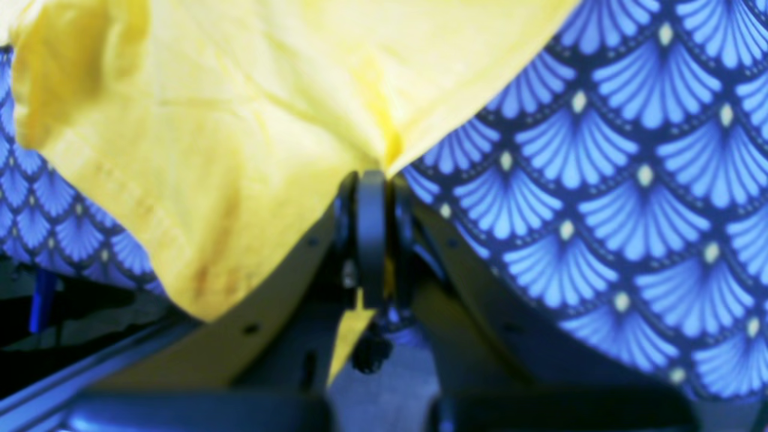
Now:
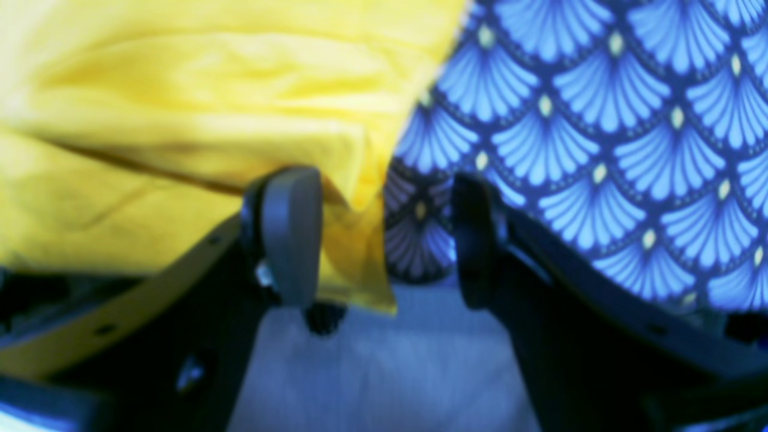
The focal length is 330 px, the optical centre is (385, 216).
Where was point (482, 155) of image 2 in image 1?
[710, 248]
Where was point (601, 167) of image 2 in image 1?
moved
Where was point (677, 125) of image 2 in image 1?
moved
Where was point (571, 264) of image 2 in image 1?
on the gripper
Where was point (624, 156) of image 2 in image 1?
moved
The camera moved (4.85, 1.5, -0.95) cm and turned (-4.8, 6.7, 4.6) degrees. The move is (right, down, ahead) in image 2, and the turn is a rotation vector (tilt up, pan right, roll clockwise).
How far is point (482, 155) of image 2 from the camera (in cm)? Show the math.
Match in image 1: (710, 248)
Lens distortion: small
Corrected for the turn = (710, 248) rotated by (4.8, -6.7, -4.6) degrees = (642, 196)
Shift in x = 642 - 482 = 160 px
Pixels from centre = 642 - 385 = 257 px
Depth = (focal length · move right - pixels from centre · move ahead) / shift = (330 · 4.85 - 257 · (-0.95)) / 160 = (1600.5 - (-244.15)) / 160 = 1844.65 / 160 = 11.5 cm
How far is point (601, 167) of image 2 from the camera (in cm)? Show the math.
Match in image 1: it moved, so can't triangulate
Depth by eye ≈ 10.9 cm
